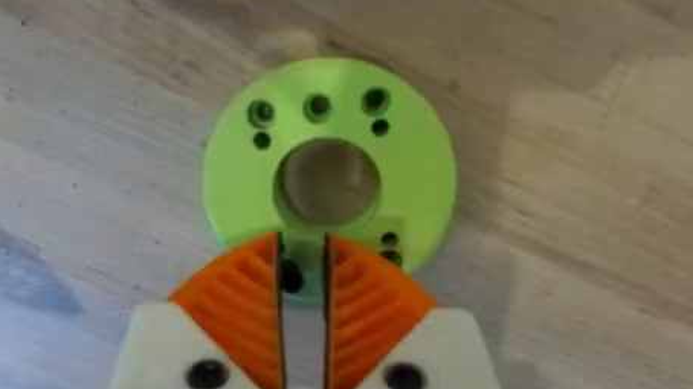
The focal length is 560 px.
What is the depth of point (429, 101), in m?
0.201
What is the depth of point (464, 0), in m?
0.190
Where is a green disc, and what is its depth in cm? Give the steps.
Position in the image: (328, 125)
Endpoints: (208, 211), (447, 137)
Size in the image = sqrt((447 - 208)^2 + (211 - 137)^2) = 250 px
Actual size: about 8.7 cm
Depth = focal length * actual size / size in the image = 560 * 8.7 / 250 = 19.5 cm
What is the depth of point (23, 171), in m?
0.222
